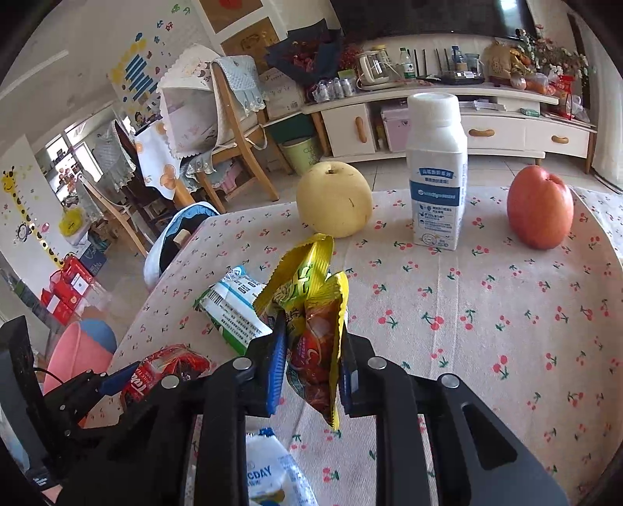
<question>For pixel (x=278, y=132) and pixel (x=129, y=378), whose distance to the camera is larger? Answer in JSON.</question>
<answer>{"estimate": "pixel (x=278, y=132)"}</answer>
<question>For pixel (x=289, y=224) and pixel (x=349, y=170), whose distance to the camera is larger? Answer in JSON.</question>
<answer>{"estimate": "pixel (x=289, y=224)"}</answer>
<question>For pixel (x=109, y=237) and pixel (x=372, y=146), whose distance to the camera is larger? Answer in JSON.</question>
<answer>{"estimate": "pixel (x=109, y=237)"}</answer>
